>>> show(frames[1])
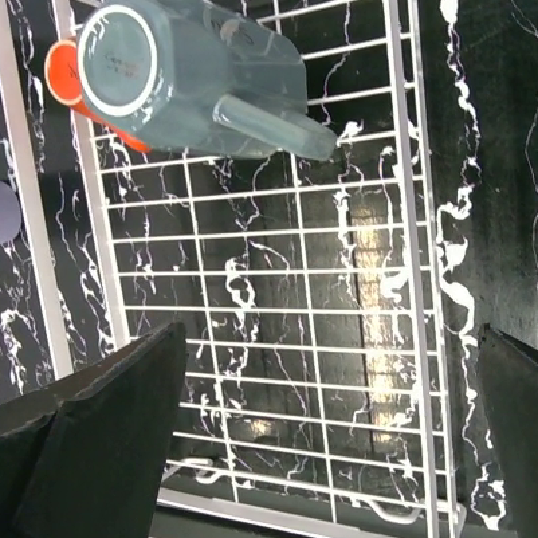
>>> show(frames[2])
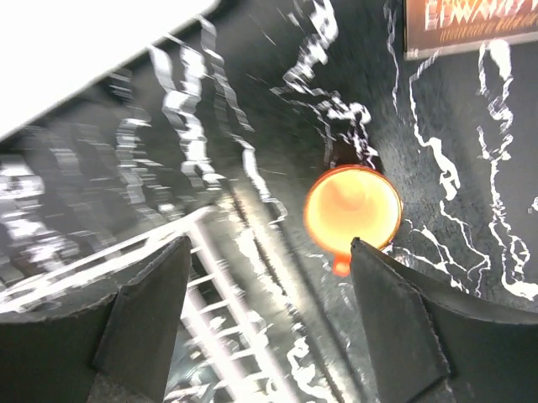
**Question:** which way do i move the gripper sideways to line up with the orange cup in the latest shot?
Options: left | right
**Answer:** right

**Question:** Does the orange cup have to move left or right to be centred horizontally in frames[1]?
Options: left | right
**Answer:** right

